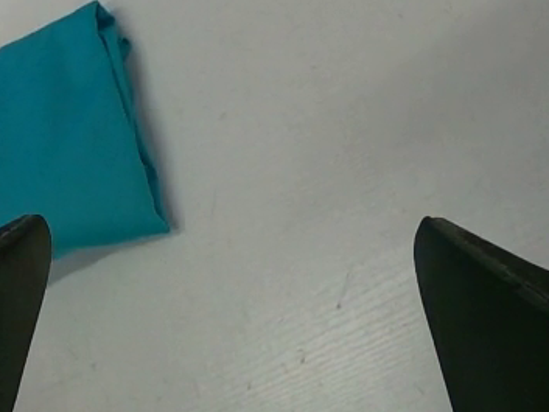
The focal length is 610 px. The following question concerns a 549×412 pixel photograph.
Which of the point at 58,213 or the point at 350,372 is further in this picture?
the point at 58,213

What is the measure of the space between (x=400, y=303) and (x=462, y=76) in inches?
5.04

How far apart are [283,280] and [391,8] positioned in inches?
6.84

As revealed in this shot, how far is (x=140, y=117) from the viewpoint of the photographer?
42.9cm

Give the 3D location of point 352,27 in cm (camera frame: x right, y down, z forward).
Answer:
(4.8, -11.0, 37.1)

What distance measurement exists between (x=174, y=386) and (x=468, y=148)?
0.223 m

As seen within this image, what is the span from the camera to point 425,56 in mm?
349

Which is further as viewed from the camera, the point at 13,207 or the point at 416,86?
the point at 13,207

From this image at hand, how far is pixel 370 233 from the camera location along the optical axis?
0.348m

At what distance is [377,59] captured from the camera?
0.361 meters

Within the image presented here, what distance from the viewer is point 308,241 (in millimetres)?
362

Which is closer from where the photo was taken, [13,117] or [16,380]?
[16,380]

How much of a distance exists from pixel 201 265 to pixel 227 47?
0.146 meters

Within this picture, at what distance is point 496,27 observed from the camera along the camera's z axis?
33.5 cm

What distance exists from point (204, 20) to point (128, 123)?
0.092m

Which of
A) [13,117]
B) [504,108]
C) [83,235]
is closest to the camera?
[504,108]

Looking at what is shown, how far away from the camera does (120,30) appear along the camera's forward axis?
0.451m

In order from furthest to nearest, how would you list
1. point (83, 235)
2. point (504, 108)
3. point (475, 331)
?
1. point (83, 235)
2. point (504, 108)
3. point (475, 331)

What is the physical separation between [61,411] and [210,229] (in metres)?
0.163

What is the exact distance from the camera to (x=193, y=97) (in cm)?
41.2

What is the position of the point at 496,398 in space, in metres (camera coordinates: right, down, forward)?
(0.036, 0.031, 0.107)

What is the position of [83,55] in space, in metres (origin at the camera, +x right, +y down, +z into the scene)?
(-0.138, -0.108, 0.425)

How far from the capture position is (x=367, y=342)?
339mm
